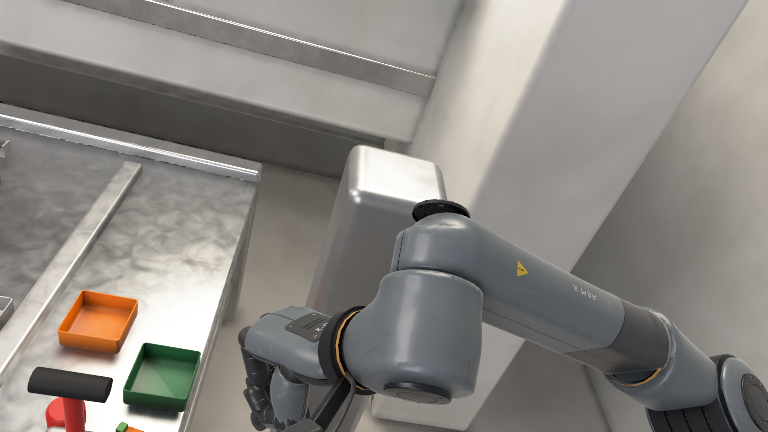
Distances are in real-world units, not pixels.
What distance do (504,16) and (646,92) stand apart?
47.3 cm

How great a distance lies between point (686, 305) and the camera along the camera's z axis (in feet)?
6.90

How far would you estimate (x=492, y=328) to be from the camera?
5.871 feet

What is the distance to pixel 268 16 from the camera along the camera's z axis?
2.10m

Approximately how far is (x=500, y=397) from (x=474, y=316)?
218.8 centimetres

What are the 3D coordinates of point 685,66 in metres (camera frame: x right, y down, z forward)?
(0.710, -0.352, 1.263)

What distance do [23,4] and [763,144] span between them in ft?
9.19

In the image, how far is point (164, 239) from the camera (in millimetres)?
1553

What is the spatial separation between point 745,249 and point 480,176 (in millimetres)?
1127

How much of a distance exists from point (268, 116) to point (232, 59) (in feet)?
3.08

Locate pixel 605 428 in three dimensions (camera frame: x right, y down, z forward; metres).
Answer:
(0.984, 0.944, 2.380)

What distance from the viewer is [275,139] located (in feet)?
10.47

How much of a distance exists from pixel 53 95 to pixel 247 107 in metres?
1.06

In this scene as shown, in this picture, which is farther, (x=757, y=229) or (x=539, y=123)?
(x=757, y=229)

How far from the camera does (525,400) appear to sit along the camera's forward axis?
93.61 inches

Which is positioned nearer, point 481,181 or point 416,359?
point 416,359

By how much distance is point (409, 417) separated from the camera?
208.3 centimetres

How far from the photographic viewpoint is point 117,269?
4.652 ft

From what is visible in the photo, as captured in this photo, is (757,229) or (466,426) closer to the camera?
(757,229)

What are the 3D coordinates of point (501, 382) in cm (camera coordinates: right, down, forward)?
(53.1, 75.2, 242.1)

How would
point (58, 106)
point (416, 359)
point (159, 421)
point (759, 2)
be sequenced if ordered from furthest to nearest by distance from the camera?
point (58, 106), point (759, 2), point (159, 421), point (416, 359)

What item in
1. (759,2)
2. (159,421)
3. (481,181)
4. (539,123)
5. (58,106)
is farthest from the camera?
(58,106)

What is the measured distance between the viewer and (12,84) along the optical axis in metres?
2.96
